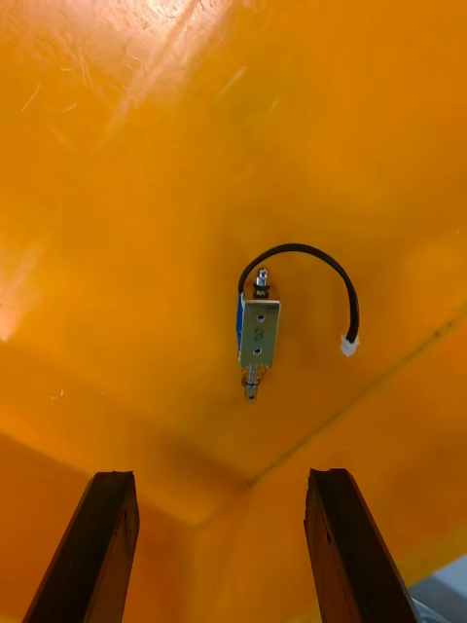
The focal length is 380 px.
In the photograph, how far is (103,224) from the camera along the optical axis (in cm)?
13.8

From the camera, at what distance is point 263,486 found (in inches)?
7.76

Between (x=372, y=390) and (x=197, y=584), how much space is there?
0.13 metres

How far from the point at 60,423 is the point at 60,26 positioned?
15.7cm

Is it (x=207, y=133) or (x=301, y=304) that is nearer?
(x=207, y=133)

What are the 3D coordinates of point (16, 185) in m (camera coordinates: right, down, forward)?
(-0.072, -0.040, 0.131)

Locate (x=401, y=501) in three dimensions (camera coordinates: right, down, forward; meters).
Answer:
(0.065, 0.074, 0.140)

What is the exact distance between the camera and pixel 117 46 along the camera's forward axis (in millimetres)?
114

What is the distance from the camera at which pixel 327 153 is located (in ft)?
0.42

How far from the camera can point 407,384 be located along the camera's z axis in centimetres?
16.5

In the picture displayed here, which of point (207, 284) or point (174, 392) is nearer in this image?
point (207, 284)

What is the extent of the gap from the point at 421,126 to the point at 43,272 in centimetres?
14.4

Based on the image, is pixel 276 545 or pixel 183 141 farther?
pixel 276 545

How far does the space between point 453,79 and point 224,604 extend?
22.8cm

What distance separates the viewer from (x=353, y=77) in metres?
0.12

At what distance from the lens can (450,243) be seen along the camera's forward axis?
0.476 ft

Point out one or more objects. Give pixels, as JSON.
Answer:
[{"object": "short curled black cable", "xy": [353, 301]}]

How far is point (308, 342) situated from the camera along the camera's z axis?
0.16 metres
